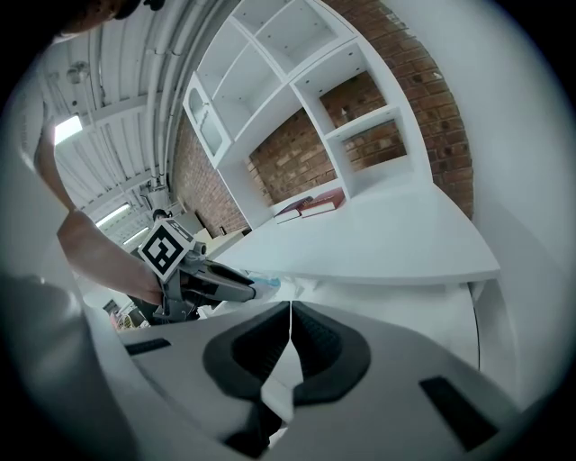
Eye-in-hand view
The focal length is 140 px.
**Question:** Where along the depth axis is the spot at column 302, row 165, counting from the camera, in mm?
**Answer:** 817 millimetres

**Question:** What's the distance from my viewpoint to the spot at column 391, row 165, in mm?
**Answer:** 483 millimetres

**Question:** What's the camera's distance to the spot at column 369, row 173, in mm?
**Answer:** 562 millimetres

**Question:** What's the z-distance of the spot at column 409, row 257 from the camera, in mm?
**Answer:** 158 millimetres

